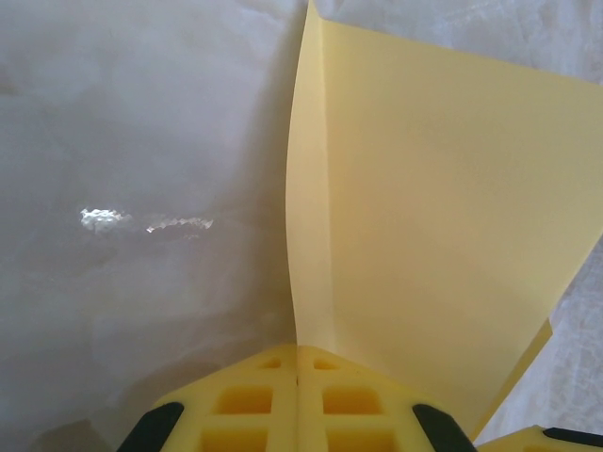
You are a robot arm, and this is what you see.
How far apart, point to point, are the paper seen at x=424, y=217 and the spot at pixel x=294, y=330 (m)? Digits only.
Answer:
0.052
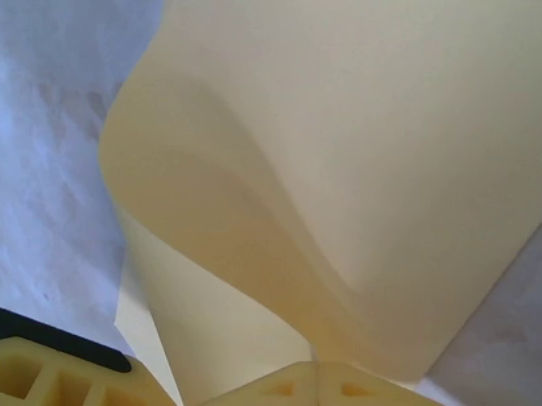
How far apart, point to point, are the spot at pixel x=52, y=249 and the sheet seen at x=397, y=108 (m)? Digits only.
Answer:
0.174
